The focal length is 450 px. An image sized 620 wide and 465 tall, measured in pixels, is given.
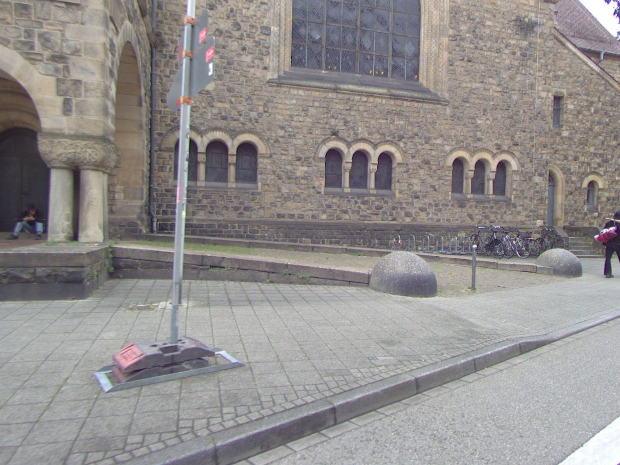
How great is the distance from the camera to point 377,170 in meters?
17.4

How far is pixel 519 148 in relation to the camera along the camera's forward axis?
60.5 ft

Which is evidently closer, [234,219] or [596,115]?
[234,219]

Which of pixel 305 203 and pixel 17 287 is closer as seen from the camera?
pixel 17 287

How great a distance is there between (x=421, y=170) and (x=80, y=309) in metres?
13.9

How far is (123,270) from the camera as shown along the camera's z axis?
8.36m

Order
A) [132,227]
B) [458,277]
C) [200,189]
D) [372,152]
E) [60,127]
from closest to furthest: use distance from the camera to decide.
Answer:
[60,127] < [458,277] < [132,227] < [200,189] < [372,152]

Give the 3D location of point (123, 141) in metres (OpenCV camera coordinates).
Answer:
(-5.40, -2.54, 13.26)

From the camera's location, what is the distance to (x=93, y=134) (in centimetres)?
815

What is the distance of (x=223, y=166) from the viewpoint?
1599cm

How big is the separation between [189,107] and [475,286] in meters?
7.46

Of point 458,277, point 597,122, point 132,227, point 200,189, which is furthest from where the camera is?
point 597,122

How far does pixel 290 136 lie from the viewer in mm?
16154

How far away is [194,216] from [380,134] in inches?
293

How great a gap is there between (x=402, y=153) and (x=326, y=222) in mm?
3967

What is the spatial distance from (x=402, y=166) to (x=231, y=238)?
721 centimetres

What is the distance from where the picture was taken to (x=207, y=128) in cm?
1546

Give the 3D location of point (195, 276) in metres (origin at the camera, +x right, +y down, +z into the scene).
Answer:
(-2.14, 0.79, 8.56)

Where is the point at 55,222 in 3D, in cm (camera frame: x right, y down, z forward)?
(-448, -16, 809)

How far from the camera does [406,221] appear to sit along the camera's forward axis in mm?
17315

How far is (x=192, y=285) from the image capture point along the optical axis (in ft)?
26.3

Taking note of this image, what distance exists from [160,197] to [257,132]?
12.8ft

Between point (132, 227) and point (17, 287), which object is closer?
point (17, 287)
